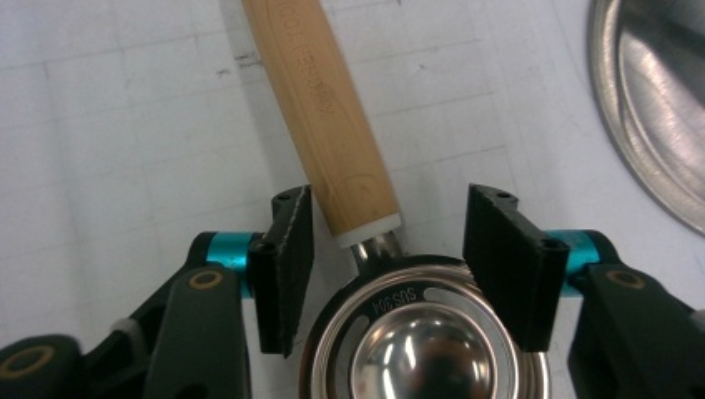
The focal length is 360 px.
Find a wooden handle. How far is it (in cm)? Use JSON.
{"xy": [325, 107], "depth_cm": 10.2}
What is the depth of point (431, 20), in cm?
12.5
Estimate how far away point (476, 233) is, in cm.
8.9
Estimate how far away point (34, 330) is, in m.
0.107
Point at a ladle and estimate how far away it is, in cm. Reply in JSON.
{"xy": [391, 275], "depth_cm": 10.3}
